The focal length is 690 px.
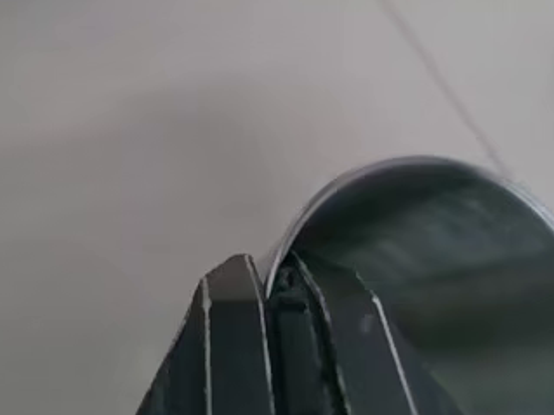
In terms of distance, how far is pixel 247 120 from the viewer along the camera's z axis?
0.210m

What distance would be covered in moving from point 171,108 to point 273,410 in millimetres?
142

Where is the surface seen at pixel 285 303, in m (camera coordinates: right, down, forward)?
(0.001, 0.011, 0.080)

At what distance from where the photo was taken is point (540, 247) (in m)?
0.120

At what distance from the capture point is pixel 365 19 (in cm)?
28.2

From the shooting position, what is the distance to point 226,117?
204mm

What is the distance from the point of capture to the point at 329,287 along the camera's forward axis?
0.079m

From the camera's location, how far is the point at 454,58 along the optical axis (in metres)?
0.311

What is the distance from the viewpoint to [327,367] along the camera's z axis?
0.070 m

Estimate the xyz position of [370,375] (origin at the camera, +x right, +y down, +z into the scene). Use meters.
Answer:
(0.009, 0.016, 0.067)

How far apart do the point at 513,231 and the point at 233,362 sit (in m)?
0.070

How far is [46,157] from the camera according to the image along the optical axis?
0.161m

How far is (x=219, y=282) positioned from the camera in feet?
0.263

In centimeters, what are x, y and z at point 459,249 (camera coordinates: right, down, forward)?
(3.2, 0.7, 12.5)
